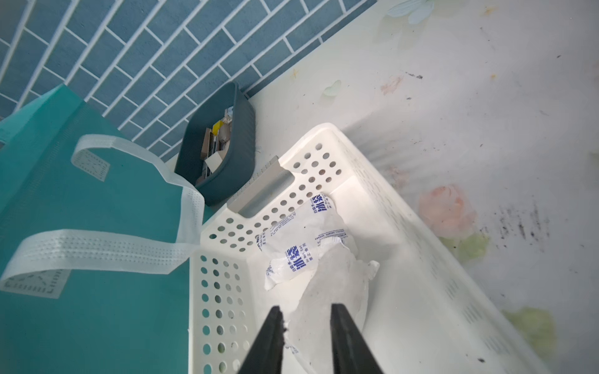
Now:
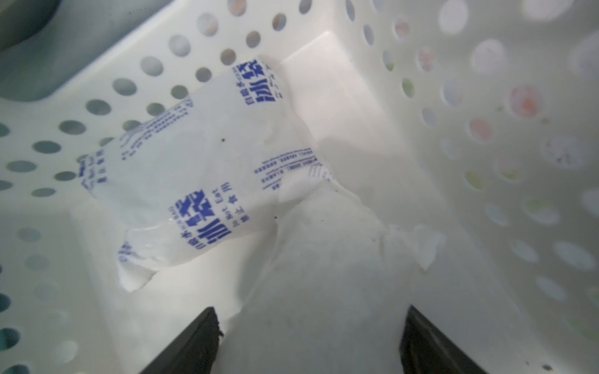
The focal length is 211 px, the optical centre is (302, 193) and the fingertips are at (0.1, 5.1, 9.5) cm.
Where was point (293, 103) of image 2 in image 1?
[336, 209]
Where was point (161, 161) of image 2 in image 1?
[283, 235]
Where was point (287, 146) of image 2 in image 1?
[329, 228]
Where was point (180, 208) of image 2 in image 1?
[288, 252]
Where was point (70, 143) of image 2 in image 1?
[255, 230]
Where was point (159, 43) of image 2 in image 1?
[286, 196]
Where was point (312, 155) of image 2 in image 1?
[343, 232]
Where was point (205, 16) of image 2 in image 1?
[301, 185]
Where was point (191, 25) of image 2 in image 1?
[296, 189]
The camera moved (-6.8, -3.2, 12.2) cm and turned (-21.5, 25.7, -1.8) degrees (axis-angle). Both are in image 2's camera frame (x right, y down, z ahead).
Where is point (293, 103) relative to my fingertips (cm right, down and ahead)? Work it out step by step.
In image 1: (336, 209)
Lens distortion: small
Corrected for the turn = (336, 209) rotated by (21.5, -25.7, 1.8) degrees = (238, 125)
Parallax in x = 238 - 293 = -55 px
Pixels from centre = 238 - 302 = -64 px
Depth = (focal length · move right - pixels from centre · move ahead) / parallax = (211 · (-6.8) - (-64) · 12.2) / (-55) = (-1434.8 - (-780.8)) / (-55) = -654 / (-55) = 11.9 cm
Right of the camera ≈ -0.5 cm
Down from the camera ≈ -4.7 cm
From the fingertips = (right, down, depth) - fingertips = (-0.5, -4.7, 11.9) - (0.1, 5.1, 9.5) = (-0.6, -9.8, 2.4) cm
Between the fingers? no
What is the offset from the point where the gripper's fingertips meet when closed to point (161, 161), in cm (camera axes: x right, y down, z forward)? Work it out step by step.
In image 1: (283, 235)
Lens distortion: small, but non-square pixels can throw off triangulation
Depth by eye ≈ 9.1 cm
Right of the camera = (x - centre x) · depth / focal length = (161 - 302) · 9.1 / 211 = -6.1 cm
Down from the camera = (y - centre y) · depth / focal length = (161 - 193) · 9.1 / 211 = -1.4 cm
From the fingertips = (right, down, depth) - fingertips = (-6.1, -1.4, 9.1) - (0.1, 5.1, 9.5) = (-6.2, -6.5, -0.4) cm
Between the fingers? no
